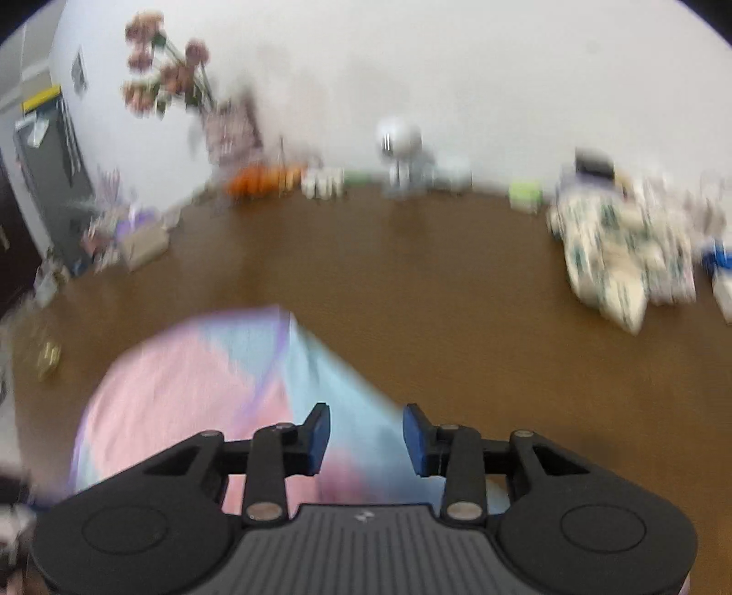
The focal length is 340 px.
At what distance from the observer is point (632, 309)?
0.258 m

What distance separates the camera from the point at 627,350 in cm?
23.8

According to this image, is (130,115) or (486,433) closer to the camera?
(486,433)

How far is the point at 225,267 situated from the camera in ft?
1.504

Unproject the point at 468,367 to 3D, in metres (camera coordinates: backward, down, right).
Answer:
(-0.260, 0.031, 0.082)

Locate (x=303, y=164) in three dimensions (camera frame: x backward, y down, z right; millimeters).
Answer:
(-746, -397, -148)

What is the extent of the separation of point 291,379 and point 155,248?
1.678 feet

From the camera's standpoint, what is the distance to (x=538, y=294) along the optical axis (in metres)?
0.314

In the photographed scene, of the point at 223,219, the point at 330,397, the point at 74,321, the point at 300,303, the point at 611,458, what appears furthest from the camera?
the point at 223,219

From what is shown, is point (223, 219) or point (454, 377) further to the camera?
point (223, 219)

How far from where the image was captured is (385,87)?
54.5cm

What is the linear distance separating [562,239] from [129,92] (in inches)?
42.51

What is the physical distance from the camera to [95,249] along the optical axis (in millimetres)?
1789

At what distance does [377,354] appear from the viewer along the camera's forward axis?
28.8 centimetres

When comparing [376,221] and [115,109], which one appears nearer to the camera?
[376,221]

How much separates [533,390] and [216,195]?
880 mm

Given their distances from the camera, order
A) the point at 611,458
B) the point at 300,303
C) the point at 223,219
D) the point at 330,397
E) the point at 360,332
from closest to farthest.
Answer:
the point at 611,458 → the point at 330,397 → the point at 360,332 → the point at 300,303 → the point at 223,219

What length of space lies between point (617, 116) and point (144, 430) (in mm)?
736

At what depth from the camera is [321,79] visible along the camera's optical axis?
597 millimetres

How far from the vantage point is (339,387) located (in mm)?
259

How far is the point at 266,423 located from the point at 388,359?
0.110 meters

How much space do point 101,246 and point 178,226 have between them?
5.560 feet

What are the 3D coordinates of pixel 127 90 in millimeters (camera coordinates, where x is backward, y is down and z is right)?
(-598, -672, -670)
